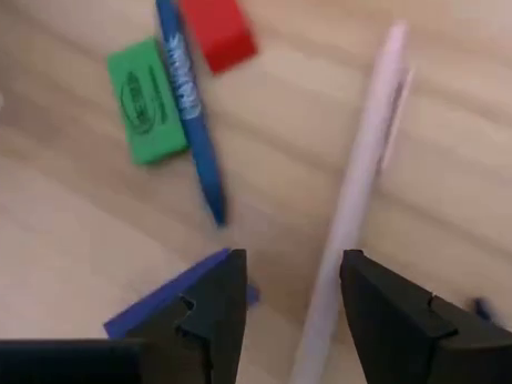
gripper-frame offset to the pale pen @ 362,177: Right: 2.3 cm / up: 2.1 cm / forward: 2.1 cm.
gripper-frame offset to the blue pen @ 190,105: Left: 3.7 cm / up: 4.3 cm / forward: 3.6 cm.
gripper-frame offset to the green eraser @ 149,100: Left: 5.2 cm / up: 4.4 cm / forward: 3.9 cm.
